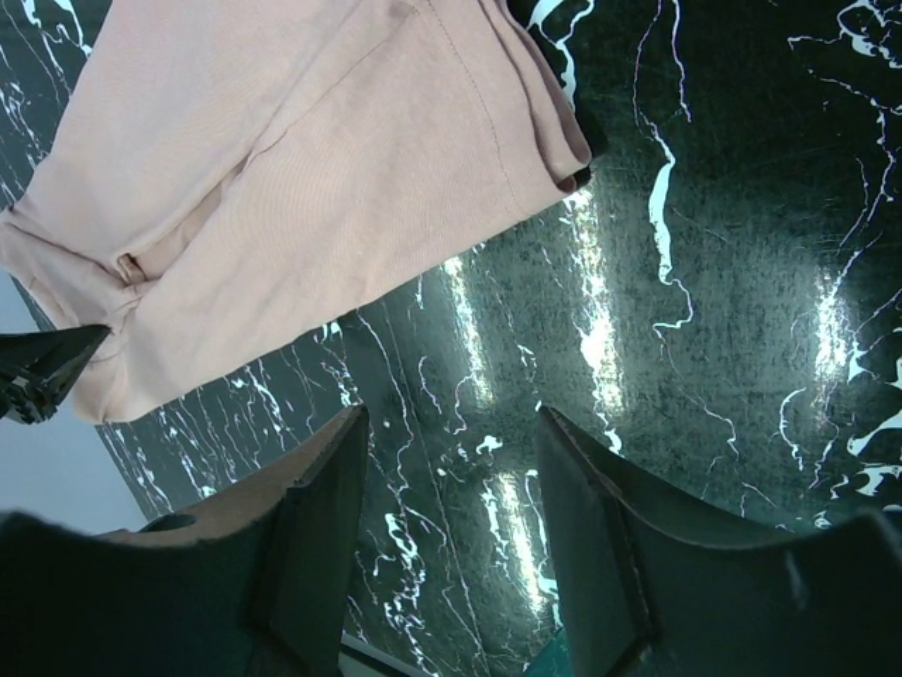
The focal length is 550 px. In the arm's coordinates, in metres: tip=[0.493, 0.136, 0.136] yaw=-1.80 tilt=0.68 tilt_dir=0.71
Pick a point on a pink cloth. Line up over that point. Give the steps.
Pink cloth: at (264, 162)
Where the gripper would land: (606, 276)
Offset right in the picture: about -0.191 m
Offset up in the picture: about 0.034 m
Picture right, in the arm's axes = (cos(yaw), sin(yaw)) = (cos(-1.80), sin(-1.80)) = (-0.227, -0.974)
Picture up, in the arm's axes = (-sin(yaw), cos(yaw)) = (0.974, -0.227)
Move = offset right * picture right + offset up * picture up = -0.191 * (-0.227, -0.974) + 0.034 * (0.974, -0.227) = (0.076, 0.178) m
Target = tip + move = (0.493, 0.136) + (0.076, 0.178) = (0.569, 0.314) m
Distance to move = sqrt(0.076^2 + 0.178^2) = 0.194 m
Lined up already (within 0.02 m)? 0.194 >= 0.02, so no
